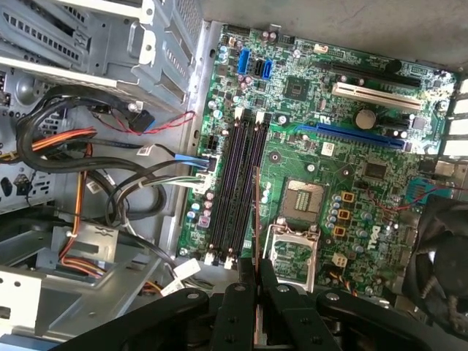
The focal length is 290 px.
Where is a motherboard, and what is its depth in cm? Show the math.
Location: (340, 126)
Edges: (199, 139), (447, 196)
Span in pixels = √((447 − 199)² + (196 − 139)²) = 254 px
Physical span ≈ 24.3 cm
Distance from the camera = focal length × physical span / span in pixels = 290 × 24.3 / 254 = 27.7 cm
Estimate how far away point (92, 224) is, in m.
0.263
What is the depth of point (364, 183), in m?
0.297
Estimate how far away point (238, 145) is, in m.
0.291
